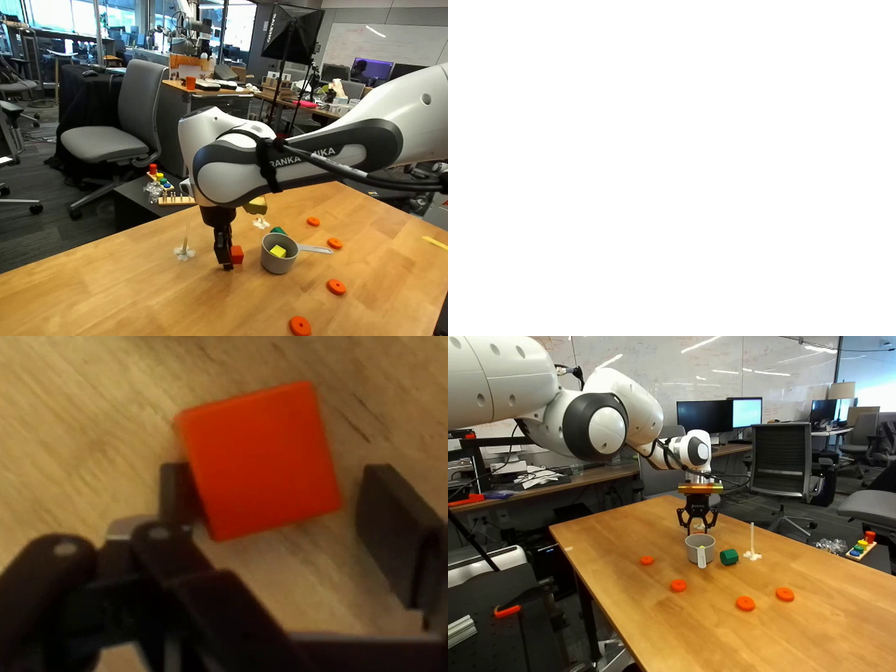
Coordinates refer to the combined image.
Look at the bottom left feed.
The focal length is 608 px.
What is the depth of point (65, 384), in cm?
16.8
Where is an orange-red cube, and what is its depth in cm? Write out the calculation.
Location: (258, 460)
Edges: (193, 477), (328, 443)
Apparent size = √((328 − 193)² + (477 − 443)²) = 139 px
True size ≈ 3.4 cm
Distance from the camera = focal length × true size ÷ apparent size = 608 × 3.4 ÷ 139 = 14.9 cm
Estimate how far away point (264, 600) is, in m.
0.173
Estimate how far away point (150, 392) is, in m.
0.169
